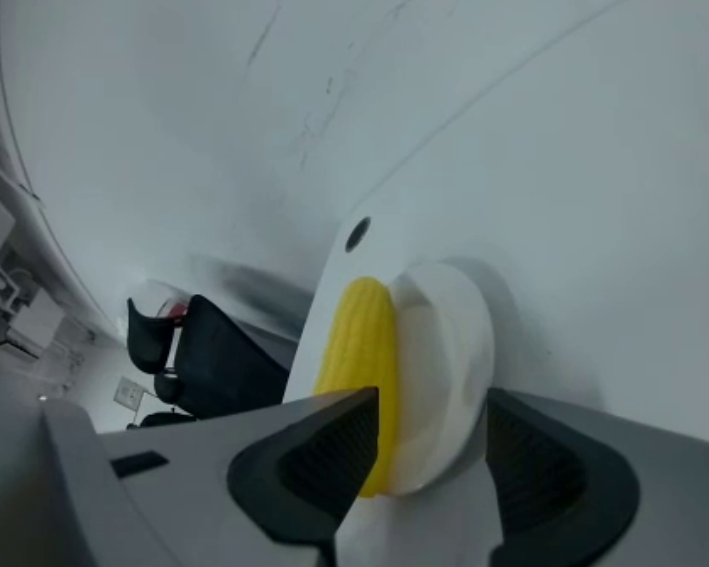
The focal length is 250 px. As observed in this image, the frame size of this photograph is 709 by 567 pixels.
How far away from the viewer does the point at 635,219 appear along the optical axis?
71 millimetres

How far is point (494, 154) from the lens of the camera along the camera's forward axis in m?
0.197

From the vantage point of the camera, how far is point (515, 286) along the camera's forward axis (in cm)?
12.4

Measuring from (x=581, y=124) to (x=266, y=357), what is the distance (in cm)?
96.5

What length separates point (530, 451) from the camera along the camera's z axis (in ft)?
0.184

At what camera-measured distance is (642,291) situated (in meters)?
0.062

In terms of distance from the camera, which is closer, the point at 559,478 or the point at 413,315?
the point at 559,478

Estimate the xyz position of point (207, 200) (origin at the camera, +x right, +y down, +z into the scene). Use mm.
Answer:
(-392, -205, 647)

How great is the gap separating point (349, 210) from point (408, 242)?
325 mm

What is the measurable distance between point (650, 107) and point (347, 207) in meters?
0.523

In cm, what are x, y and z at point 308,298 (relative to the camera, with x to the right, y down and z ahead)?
(-16.2, 5.4, 93.8)

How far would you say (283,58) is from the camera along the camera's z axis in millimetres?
333

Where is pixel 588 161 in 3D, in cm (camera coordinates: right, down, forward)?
(14.0, -7.7, 10.4)

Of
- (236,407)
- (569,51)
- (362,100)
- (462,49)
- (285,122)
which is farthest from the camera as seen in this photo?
(236,407)

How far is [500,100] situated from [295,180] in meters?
0.418

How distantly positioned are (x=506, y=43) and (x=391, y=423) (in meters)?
0.456

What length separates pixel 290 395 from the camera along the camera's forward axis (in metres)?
0.371

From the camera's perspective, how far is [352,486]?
81 mm

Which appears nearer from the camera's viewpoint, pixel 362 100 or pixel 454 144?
pixel 454 144

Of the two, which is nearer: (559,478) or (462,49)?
(559,478)

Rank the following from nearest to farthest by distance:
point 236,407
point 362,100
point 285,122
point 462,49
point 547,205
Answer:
point 547,205 → point 462,49 → point 362,100 → point 285,122 → point 236,407

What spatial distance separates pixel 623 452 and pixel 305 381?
34.4 centimetres

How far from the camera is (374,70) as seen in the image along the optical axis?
1.033 feet
